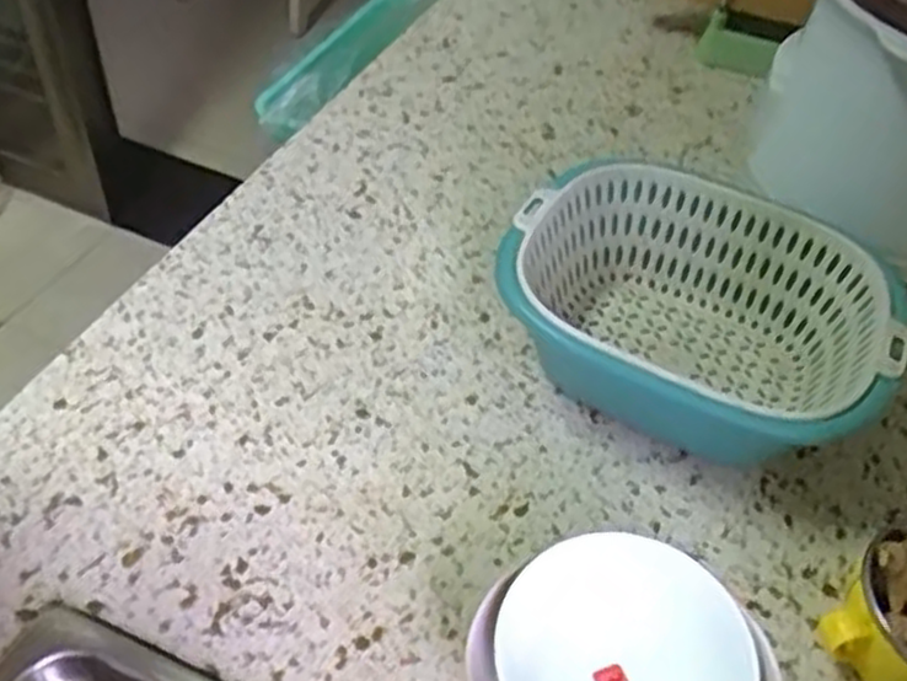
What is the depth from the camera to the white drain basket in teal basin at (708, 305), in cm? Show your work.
Edge pixels: (502, 235), (896, 394)
Physical span parallel to the image plane ~ 26.7 cm
Span in pixels = sqrt((896 - 502)**2 + (394 - 235)**2) = 425 px
Focal length ~ 910 px
Depth = focal length * physical span / span in pixels = 910 * 26.7 / 425 = 57.2 cm
